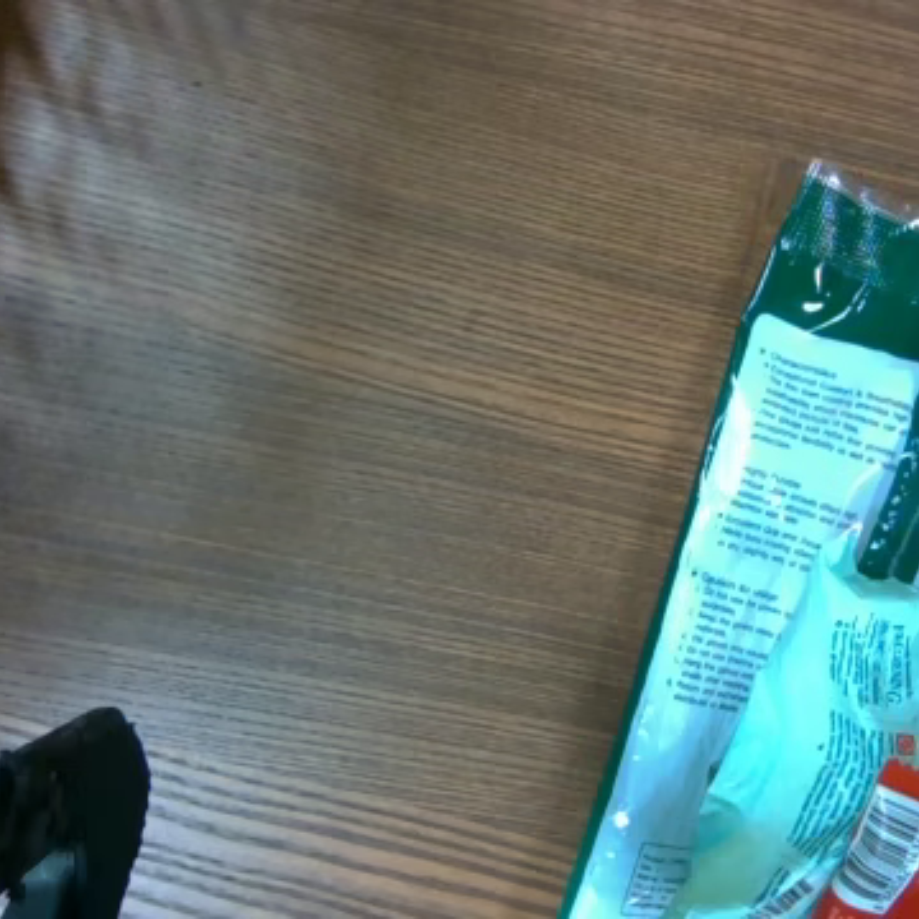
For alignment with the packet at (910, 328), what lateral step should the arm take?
I'd say 9.8 cm to the right.

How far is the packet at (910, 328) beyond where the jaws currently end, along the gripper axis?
Still 16.6 cm.

